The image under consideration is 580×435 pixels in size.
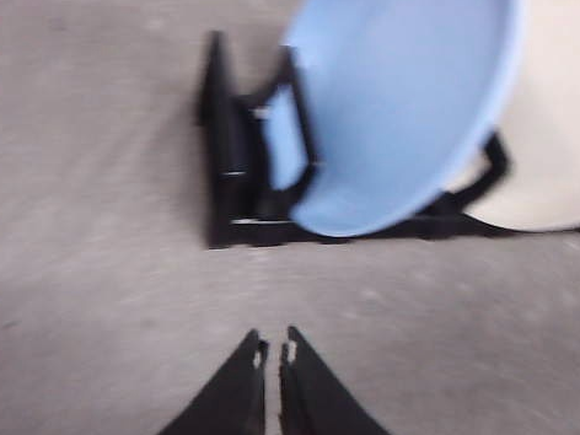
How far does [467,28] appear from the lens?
0.306 meters

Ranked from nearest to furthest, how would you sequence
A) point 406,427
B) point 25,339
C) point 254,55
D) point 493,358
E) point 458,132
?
point 458,132, point 25,339, point 406,427, point 493,358, point 254,55

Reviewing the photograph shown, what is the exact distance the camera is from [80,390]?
297 millimetres

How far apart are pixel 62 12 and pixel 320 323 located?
329 mm

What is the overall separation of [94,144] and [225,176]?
0.134 m

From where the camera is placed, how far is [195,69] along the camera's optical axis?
1.494 feet

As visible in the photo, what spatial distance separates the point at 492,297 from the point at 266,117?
206 millimetres

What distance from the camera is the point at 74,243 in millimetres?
343

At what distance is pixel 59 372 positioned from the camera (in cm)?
29.9

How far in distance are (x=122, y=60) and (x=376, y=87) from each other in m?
0.209

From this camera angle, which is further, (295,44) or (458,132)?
(295,44)

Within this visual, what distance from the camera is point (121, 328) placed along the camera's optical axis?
1.054 feet

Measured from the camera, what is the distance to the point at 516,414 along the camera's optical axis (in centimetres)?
35.0

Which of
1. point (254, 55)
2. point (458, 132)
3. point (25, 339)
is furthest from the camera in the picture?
point (254, 55)

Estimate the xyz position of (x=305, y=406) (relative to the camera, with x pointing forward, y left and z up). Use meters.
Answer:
(0.090, -0.002, -0.030)

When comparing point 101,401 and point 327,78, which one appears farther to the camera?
point 327,78

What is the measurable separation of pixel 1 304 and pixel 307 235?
191mm

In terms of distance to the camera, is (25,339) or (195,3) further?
(195,3)

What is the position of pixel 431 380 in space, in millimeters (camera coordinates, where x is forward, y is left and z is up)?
(349, -87, -100)

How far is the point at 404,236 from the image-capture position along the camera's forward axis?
1.340 feet

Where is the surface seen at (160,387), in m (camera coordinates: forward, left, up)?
(0.309, 0.072, -0.094)

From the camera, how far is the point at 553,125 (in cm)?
39.8

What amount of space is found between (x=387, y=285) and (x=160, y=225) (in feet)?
0.520
